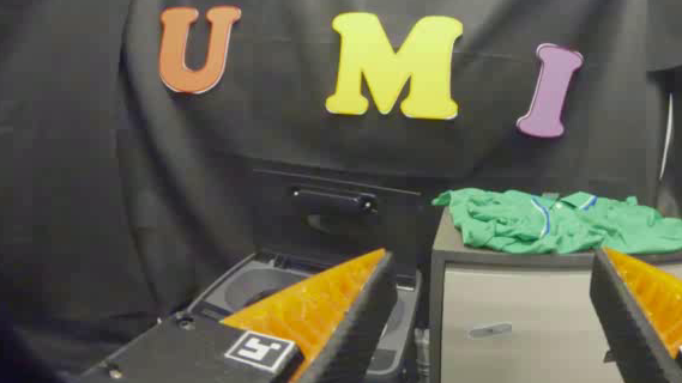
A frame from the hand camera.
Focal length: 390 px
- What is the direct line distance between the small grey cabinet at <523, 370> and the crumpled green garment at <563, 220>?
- 0.271m
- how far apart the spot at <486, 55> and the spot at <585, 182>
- 0.506m
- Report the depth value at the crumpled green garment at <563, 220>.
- 0.487m
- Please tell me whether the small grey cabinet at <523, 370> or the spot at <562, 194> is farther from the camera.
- The spot at <562, 194>
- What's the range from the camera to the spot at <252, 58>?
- 1.103m
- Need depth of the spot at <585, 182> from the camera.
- 0.928m
